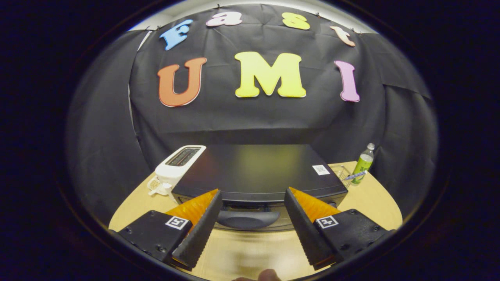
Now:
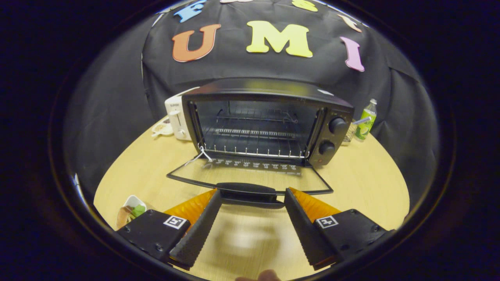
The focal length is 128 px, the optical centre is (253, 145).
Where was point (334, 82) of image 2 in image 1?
[329, 123]
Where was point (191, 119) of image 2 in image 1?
hidden
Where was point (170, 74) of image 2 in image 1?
[158, 121]
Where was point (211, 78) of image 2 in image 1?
[201, 129]
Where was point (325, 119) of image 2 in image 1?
hidden
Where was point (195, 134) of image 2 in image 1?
hidden
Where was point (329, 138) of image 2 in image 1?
hidden
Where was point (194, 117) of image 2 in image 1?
hidden
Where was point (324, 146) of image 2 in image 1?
hidden
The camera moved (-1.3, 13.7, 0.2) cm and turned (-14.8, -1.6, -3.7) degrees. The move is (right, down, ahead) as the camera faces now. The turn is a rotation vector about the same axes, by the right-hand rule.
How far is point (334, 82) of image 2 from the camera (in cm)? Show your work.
Match in image 1: (329, 123)
Lens distortion: too large to triangulate
Depth by eye ≈ 49.9 cm
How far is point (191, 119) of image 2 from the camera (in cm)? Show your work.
Match in image 1: hidden, so can't triangulate
Depth by eye ≈ 22.7 cm
